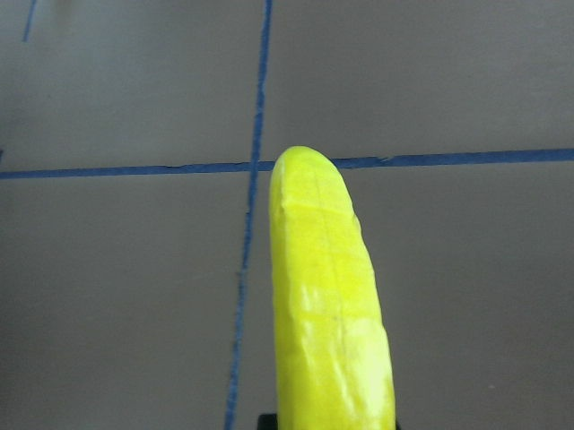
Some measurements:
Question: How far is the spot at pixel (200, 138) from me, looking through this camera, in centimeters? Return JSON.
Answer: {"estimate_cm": 45.4}

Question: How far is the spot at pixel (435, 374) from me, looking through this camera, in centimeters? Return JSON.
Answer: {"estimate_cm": 32.4}

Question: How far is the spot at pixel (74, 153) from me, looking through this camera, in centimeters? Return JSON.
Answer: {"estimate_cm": 52.1}

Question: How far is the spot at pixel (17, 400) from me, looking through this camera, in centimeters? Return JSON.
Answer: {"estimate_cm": 47.2}

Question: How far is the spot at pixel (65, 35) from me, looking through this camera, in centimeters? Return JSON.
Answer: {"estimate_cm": 57.8}

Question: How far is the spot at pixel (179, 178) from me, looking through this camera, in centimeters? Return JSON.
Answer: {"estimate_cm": 45.3}

